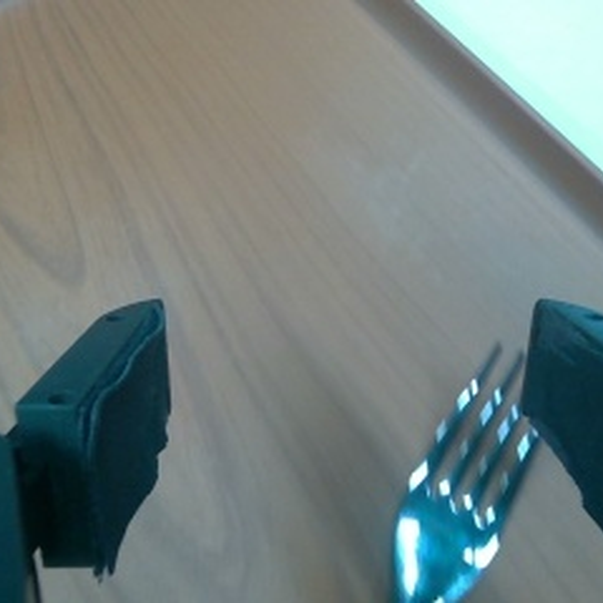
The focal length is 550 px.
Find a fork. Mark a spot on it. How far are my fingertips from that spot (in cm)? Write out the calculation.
Where the fingertips would meet: pixel (341, 333), depth ≈ 11.2 cm
Fork: pixel (463, 491), depth ≈ 14.3 cm
Forward = object depth - fingertip depth = 14.3 - 11.2 = 3.1 cm
Right of the fingertips ≈ 3.4 cm
Down from the fingertips ≈ 4.3 cm
Distance = √(forward² + right² + down²) = √(3.1² + 3.4² + 4.3²) = 6.3 cm
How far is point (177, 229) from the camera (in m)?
0.182
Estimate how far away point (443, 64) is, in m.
0.190
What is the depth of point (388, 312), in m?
0.163
